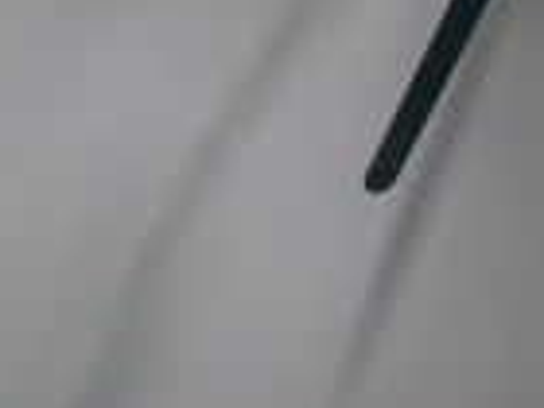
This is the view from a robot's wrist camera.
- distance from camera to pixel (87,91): 21 centimetres
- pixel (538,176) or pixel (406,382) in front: pixel (406,382)
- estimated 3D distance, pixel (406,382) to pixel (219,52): 10 centimetres
